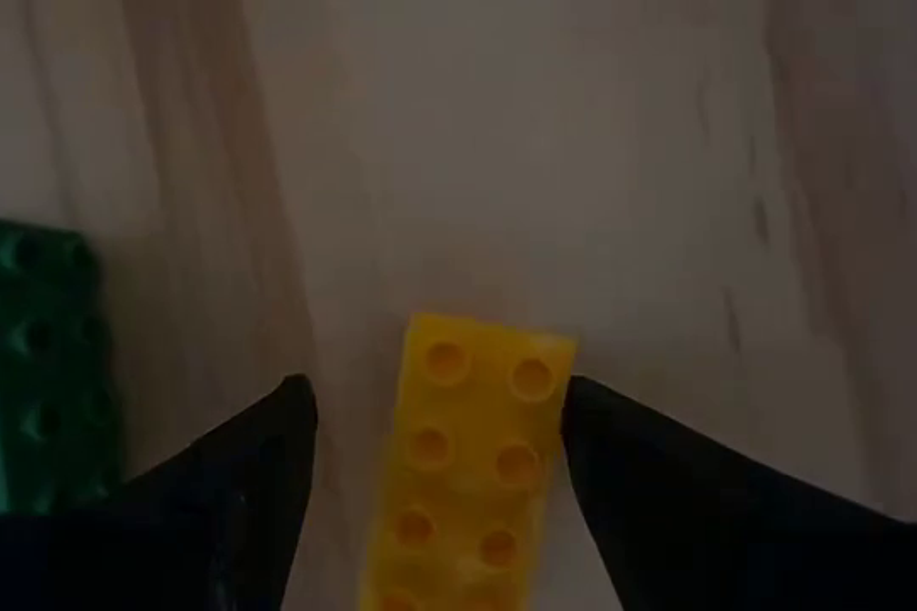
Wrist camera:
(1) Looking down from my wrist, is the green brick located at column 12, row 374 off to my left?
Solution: Yes
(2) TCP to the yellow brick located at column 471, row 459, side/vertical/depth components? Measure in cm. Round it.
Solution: Right: 0 cm, down: 1 cm and back: 1 cm
